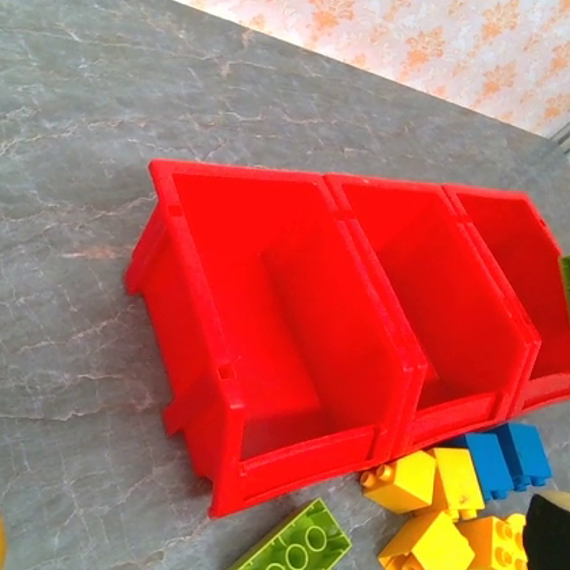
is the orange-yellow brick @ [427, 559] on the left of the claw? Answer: nope
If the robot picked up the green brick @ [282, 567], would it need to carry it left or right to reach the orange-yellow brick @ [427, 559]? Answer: right
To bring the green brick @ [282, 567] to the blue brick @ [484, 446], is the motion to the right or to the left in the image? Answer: right
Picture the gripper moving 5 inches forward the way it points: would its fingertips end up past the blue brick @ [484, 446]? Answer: nope
